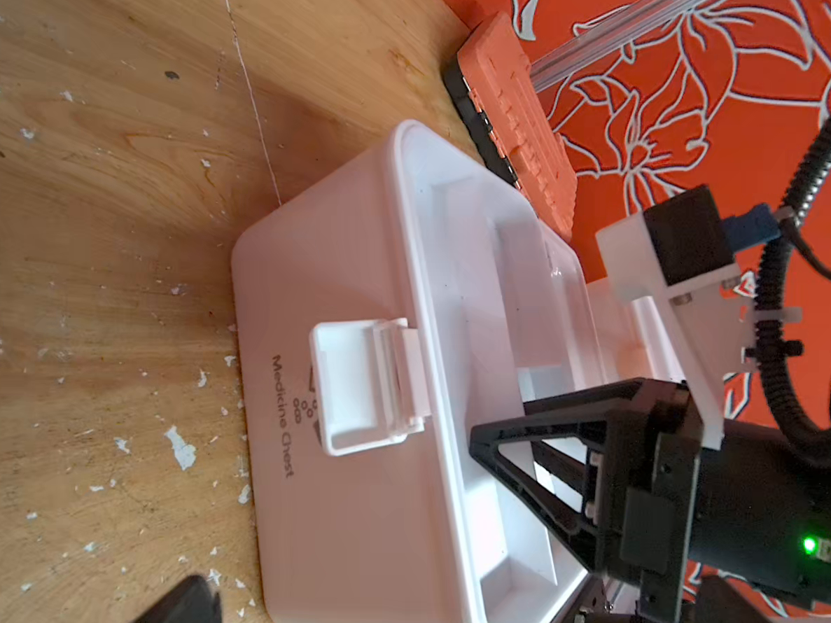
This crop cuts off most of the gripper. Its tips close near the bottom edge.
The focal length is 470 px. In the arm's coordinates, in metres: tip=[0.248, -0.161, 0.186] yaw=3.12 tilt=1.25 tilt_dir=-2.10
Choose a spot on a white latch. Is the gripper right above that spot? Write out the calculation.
White latch: pixel (367, 355)
Spot straight below the gripper: (89, 603)
Offset right in the picture ≈ 0.026 m
Offset up in the picture ≈ 0.079 m
Picture right, in the arm's axes = (cos(yaw), sin(yaw)) = (cos(3.12), sin(3.12)) = (-1.000, 0.022)
Picture up, in the arm's axes = (-sin(yaw), cos(yaw)) = (-0.022, -1.000)
Move = offset right * picture right + offset up * picture up = 0.026 * (-1.000, 0.022) + 0.079 * (-0.022, -1.000) = (-0.028, -0.078) m
Target = tip + move = (0.248, -0.161) + (-0.028, -0.078) = (0.220, -0.239) m
Distance to move = sqrt((-0.028)^2 + (-0.078)^2) = 0.083 m
Lined up (within 0.02 m)? 0.083 >= 0.02, so no
